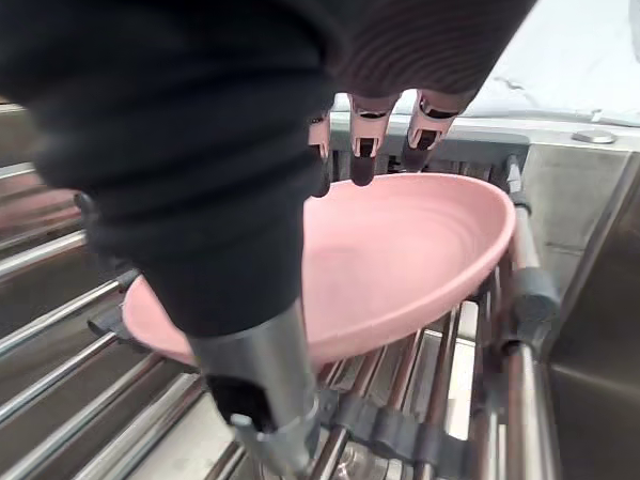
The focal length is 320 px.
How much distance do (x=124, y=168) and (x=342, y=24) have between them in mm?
39

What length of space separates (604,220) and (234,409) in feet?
0.905

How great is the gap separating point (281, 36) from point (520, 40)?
1.263ft

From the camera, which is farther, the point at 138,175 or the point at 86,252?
the point at 86,252

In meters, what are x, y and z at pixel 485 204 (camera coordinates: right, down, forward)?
(0.090, -0.019, 0.180)

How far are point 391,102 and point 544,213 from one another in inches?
8.14

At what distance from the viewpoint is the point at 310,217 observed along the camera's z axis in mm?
252

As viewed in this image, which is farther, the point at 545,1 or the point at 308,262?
the point at 545,1

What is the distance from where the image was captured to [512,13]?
2.65 inches

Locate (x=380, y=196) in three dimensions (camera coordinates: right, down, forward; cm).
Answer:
(4.5, -3.3, 24.4)

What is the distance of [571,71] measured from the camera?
31.9 centimetres

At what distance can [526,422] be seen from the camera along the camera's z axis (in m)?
0.078

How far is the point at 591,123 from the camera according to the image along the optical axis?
32.5 centimetres

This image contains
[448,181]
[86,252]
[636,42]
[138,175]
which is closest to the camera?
[138,175]

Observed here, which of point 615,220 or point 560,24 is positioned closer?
point 615,220

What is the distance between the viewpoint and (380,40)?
0.236ft

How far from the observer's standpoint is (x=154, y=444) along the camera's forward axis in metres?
0.119

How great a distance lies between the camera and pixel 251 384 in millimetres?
64

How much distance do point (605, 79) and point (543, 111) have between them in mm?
53

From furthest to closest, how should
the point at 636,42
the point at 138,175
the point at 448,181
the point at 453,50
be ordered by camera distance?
the point at 636,42 > the point at 448,181 > the point at 453,50 > the point at 138,175

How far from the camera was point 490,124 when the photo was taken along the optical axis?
13.67 inches

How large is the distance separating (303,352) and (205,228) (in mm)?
37

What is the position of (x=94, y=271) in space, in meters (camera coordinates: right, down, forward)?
(-0.117, 0.016, 0.166)
